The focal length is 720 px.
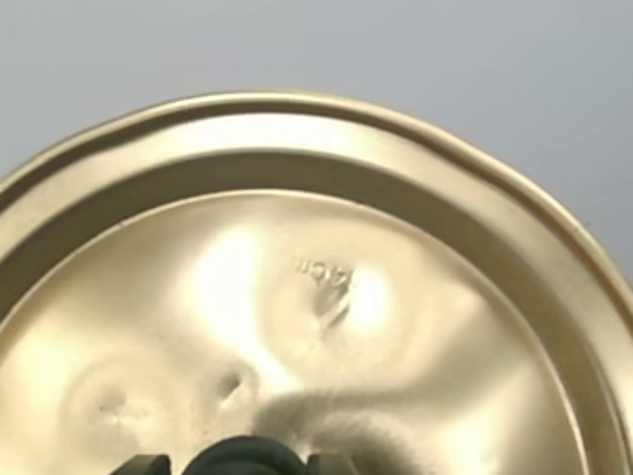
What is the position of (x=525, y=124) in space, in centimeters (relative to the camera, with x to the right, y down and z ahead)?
(11.3, -6.1, 39.4)

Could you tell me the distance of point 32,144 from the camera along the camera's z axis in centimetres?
37.5

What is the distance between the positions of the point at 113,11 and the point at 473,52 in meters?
0.189

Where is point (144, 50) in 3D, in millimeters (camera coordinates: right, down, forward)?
(-89, -96, 381)

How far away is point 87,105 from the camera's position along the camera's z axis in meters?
0.380

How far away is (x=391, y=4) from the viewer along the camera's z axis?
15.41 inches

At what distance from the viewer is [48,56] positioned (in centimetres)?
37.4

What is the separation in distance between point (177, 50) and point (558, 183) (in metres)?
0.221

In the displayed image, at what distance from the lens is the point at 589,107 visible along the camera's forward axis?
39.9 cm

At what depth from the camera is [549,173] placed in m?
0.408

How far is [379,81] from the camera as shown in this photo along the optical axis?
1.280 ft

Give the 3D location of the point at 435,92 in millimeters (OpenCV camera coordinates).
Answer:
(63, -76, 388)

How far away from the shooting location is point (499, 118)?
0.392 meters

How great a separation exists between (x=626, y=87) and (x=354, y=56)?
0.501 ft

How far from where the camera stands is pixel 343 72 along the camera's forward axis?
39.2cm
